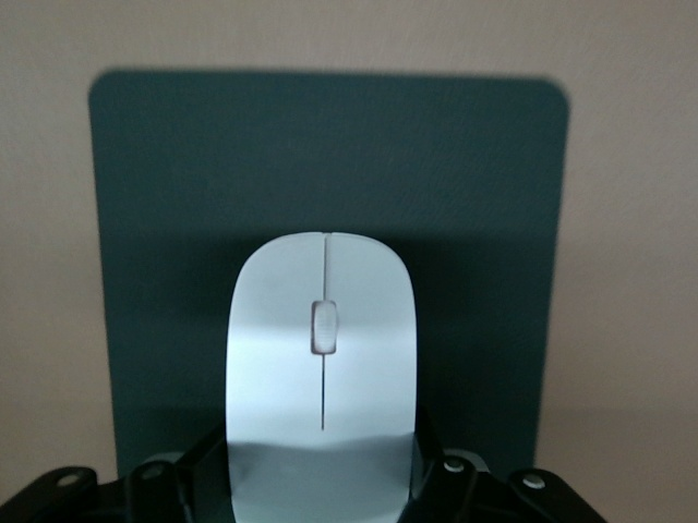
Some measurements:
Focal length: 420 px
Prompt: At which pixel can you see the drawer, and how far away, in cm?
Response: no drawer visible

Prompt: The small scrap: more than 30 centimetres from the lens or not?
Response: no small scrap in view

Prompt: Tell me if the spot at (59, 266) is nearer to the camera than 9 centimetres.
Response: no

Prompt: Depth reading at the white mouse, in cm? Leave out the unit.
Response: 12.2

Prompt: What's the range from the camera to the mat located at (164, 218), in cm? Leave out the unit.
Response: 14.8

